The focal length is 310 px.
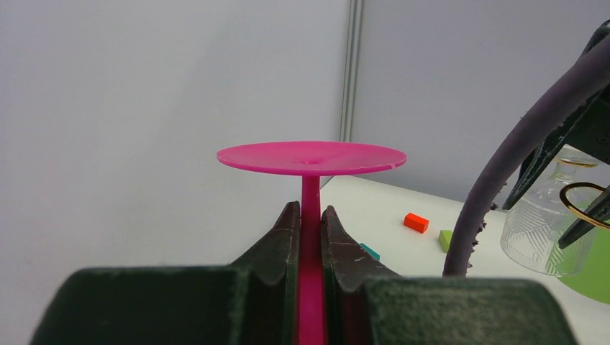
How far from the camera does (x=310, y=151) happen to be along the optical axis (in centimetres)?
13.1

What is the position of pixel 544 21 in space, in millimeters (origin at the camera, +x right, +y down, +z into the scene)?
(528, -341, 692)

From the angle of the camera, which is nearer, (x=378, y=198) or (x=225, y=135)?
(x=225, y=135)

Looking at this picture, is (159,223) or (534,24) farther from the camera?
(534,24)

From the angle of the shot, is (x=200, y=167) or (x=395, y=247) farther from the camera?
(x=395, y=247)

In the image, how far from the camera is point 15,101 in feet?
0.86

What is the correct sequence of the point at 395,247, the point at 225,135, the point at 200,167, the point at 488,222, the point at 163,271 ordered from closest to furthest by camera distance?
the point at 163,271 < the point at 200,167 < the point at 225,135 < the point at 395,247 < the point at 488,222

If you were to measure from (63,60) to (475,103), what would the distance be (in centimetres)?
85.2

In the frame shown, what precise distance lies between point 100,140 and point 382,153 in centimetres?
32.9

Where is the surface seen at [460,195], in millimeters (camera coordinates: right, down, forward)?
(446, 70, 921)

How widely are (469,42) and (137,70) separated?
0.76 meters

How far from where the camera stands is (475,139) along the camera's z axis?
846 mm

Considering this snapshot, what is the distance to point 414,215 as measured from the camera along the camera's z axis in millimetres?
741

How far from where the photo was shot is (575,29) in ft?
2.21

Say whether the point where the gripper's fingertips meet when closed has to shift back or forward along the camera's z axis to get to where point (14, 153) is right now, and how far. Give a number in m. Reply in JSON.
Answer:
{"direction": "forward", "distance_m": 0.120}

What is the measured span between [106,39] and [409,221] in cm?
66.4

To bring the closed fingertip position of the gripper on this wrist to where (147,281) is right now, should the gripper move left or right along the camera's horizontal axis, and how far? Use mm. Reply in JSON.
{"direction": "left", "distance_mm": 17}

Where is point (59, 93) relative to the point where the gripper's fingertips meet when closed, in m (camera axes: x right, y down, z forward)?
(-0.235, -0.094, 0.139)

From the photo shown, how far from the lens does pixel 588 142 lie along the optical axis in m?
0.22

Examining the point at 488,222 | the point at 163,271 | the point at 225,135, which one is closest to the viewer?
the point at 163,271

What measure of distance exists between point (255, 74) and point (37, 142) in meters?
0.34

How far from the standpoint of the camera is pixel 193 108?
1.437 ft

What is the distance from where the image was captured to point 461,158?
2.889 ft

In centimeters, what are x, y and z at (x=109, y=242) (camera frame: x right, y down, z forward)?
(-23.9, 8.4, 36.7)

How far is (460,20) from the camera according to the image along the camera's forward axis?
76.0 centimetres

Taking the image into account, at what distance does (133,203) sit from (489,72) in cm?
82.8

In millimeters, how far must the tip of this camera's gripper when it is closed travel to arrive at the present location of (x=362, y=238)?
579
